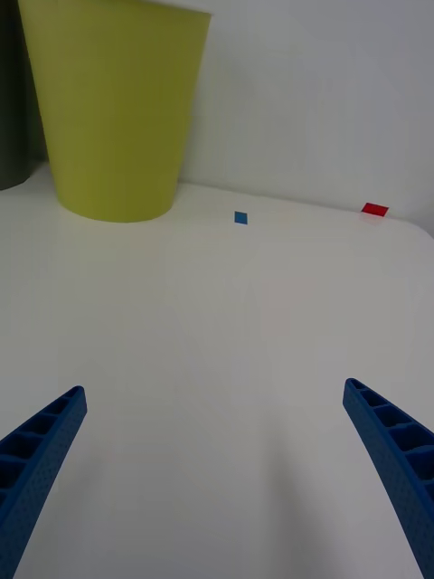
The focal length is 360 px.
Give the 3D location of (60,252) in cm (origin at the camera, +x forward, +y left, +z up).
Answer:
(37.1, 16.0, 4.1)

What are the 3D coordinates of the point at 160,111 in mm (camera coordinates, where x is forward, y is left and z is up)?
(378, 56, 193)

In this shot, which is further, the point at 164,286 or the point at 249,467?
the point at 164,286

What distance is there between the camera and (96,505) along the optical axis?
0.187 meters

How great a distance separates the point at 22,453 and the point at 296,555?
154mm

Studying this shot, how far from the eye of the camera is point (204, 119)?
1.758 feet

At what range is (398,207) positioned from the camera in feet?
2.056

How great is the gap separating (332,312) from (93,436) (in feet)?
0.842

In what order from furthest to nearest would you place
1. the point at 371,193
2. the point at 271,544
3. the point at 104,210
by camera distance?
the point at 371,193 → the point at 104,210 → the point at 271,544

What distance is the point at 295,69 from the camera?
0.495 metres

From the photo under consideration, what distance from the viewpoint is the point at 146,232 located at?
0.438 meters

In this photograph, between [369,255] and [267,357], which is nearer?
[267,357]

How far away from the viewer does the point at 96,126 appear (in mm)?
366

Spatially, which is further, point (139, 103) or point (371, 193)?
point (371, 193)

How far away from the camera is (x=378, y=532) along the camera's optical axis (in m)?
0.201

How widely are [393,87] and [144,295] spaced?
47.3cm

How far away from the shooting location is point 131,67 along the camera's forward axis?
0.334 m

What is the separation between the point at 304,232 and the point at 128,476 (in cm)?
41.2

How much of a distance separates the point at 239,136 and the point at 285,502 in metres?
0.503

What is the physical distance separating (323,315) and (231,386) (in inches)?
5.70

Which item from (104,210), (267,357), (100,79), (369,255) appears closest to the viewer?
(267,357)

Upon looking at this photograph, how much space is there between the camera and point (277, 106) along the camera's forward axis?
524 mm

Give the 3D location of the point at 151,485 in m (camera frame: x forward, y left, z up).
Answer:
(0.201, 0.035, -0.110)
